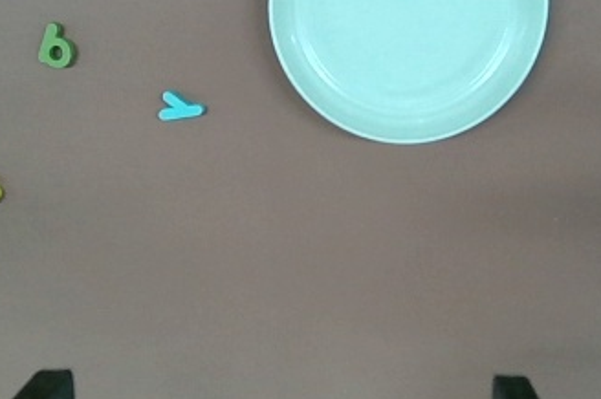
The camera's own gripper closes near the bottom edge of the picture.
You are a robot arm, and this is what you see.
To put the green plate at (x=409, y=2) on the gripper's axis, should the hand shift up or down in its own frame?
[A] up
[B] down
[A] up
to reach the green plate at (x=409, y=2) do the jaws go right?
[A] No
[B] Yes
[B] Yes
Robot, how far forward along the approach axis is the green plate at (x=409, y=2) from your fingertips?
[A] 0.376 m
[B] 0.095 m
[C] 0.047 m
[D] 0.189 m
[A] 0.376 m
